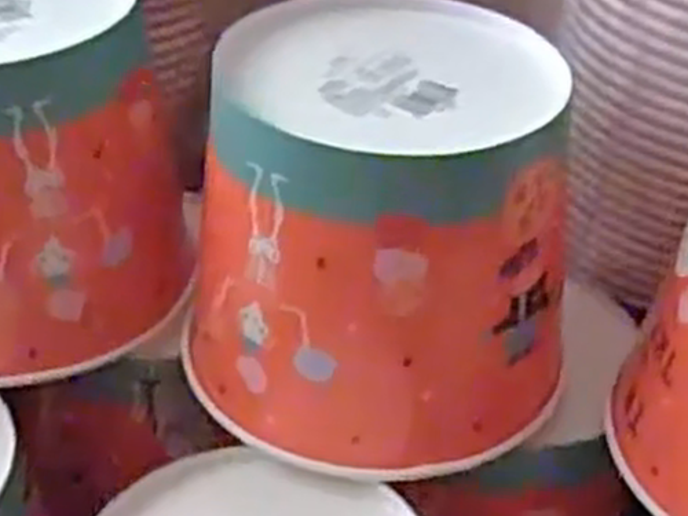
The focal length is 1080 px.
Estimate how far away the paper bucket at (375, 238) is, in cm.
42.7
